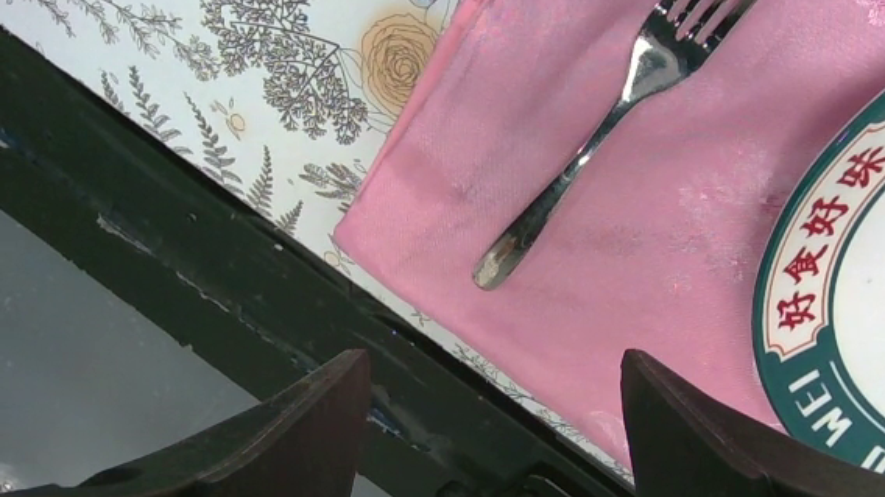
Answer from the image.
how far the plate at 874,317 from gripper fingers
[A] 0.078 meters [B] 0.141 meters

B

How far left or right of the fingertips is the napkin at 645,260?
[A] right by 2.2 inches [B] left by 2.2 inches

A

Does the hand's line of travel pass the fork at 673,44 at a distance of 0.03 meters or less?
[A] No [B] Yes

A

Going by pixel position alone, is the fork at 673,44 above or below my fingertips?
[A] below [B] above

B

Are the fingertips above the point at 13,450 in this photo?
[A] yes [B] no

A

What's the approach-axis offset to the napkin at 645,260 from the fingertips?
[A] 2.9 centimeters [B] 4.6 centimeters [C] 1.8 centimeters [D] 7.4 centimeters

D

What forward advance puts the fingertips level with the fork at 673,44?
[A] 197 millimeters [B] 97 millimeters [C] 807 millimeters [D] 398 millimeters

B

